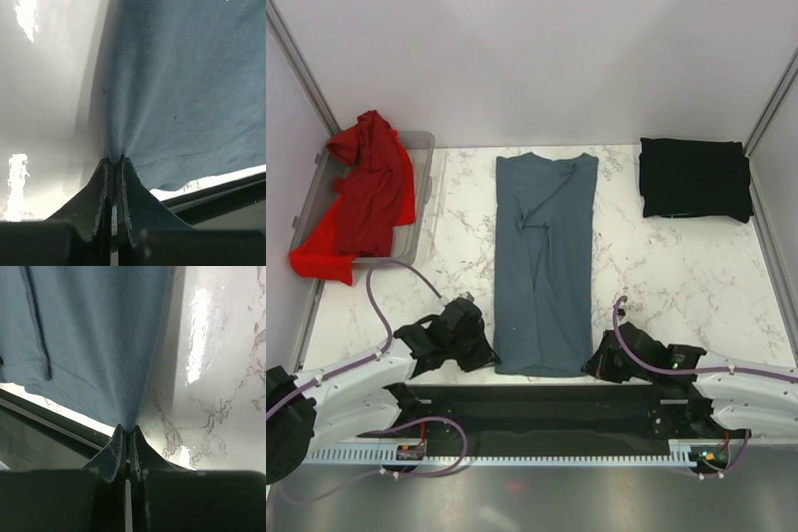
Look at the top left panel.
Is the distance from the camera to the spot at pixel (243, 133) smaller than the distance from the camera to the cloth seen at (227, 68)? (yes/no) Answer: no
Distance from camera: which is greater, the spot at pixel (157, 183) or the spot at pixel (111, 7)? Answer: That would be the spot at pixel (157, 183).
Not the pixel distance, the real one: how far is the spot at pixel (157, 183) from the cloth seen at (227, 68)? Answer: Around 0.073 m.
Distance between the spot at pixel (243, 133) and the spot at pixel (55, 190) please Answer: Approximately 0.123 m.
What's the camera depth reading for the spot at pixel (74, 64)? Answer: Maybe 0.116 m.
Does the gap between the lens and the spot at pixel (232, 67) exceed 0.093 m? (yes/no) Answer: yes
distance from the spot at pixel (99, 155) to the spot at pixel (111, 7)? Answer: I get 0.068 m.
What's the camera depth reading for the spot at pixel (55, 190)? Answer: Looks like 0.148 m.
